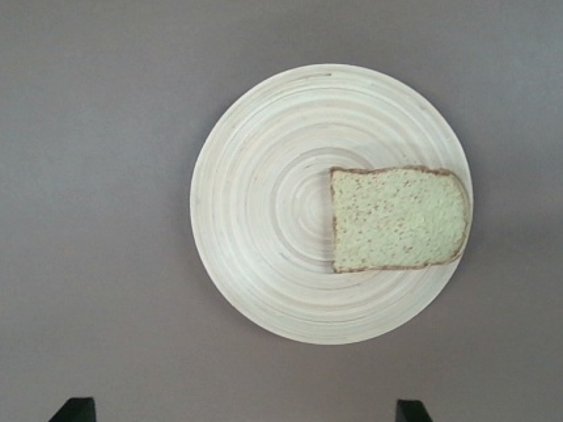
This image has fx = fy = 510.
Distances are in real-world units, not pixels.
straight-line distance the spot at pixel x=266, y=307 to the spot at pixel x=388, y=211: 17 cm
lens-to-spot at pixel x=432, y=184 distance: 54 cm
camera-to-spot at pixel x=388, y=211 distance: 55 cm
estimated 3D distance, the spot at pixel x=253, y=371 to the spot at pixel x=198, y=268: 15 cm
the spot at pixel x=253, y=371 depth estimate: 62 cm
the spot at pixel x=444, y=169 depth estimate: 54 cm
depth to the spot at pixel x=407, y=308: 57 cm
